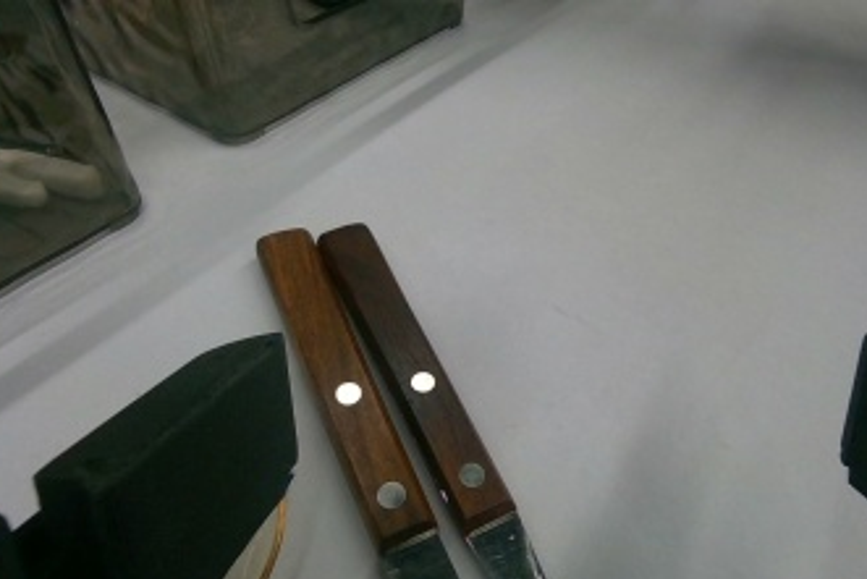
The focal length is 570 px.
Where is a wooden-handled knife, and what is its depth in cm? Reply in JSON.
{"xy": [472, 485], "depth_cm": 12.5}
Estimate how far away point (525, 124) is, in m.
0.24
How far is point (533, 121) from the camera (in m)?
0.24
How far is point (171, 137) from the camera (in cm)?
20.3
